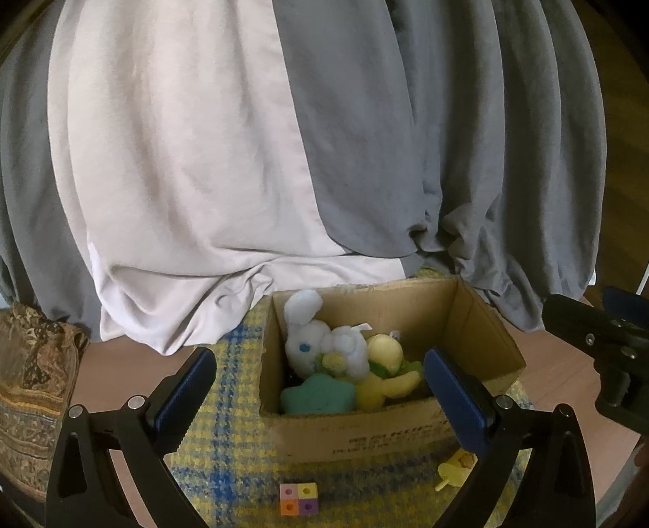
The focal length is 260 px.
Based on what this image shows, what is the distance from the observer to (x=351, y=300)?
0.285 meters

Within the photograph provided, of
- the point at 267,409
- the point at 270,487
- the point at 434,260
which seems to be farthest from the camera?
the point at 434,260

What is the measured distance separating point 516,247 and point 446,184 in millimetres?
212

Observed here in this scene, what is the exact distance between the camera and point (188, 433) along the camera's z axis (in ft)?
0.842

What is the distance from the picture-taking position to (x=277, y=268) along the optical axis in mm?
479

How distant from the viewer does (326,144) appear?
1.227ft

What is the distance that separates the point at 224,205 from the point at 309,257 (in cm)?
19.5

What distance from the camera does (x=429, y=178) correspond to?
40.0cm

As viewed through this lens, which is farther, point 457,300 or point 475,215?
point 475,215

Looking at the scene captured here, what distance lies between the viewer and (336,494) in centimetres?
19.8

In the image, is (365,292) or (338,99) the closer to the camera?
(365,292)

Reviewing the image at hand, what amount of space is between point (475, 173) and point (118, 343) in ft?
2.453

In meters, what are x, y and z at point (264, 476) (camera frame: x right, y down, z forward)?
(-0.070, 0.248, 0.217)

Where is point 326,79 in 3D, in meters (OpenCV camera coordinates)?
(0.004, -0.269, 0.302)

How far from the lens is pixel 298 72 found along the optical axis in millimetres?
312

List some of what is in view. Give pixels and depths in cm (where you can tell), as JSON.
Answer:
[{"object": "four-coloured cube", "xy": [299, 499]}, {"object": "teal plush", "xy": [318, 394], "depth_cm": 22.3}, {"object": "yellow plush", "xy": [387, 363], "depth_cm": 27.8}, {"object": "white plush", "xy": [323, 342], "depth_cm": 25.6}, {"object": "open cardboard box", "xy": [388, 426], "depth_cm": 17.2}, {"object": "yellow popsicle toy", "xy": [455, 470], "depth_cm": 17.8}]

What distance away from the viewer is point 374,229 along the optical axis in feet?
1.489

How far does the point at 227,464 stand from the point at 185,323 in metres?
0.250
